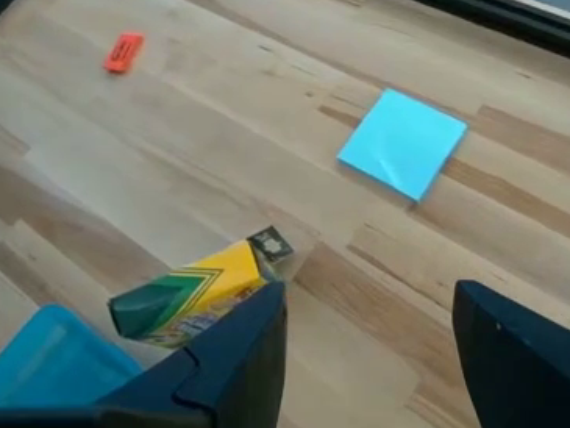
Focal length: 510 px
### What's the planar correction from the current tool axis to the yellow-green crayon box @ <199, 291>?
93 millimetres to the left, 101 millimetres down

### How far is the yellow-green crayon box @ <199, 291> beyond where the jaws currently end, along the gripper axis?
approximately 186 millimetres

